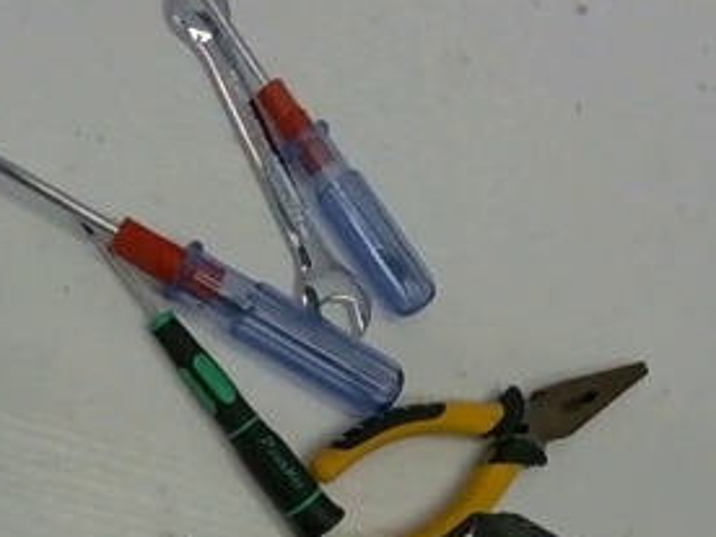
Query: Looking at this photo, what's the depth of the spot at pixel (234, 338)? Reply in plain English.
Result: The z-distance from the camera to the spot at pixel (234, 338) is 36.8cm.
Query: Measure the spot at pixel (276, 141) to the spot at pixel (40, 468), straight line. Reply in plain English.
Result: Straight-line distance, the spot at pixel (276, 141) to the spot at pixel (40, 468): 15.3cm.
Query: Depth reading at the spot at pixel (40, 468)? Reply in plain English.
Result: The spot at pixel (40, 468) is at a depth of 32.6cm.
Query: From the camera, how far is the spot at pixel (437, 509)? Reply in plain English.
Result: From the lens, the spot at pixel (437, 509) is about 39.3cm away.
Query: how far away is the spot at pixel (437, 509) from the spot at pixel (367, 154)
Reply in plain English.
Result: The estimated distance from the spot at pixel (437, 509) to the spot at pixel (367, 154) is 14.3cm.
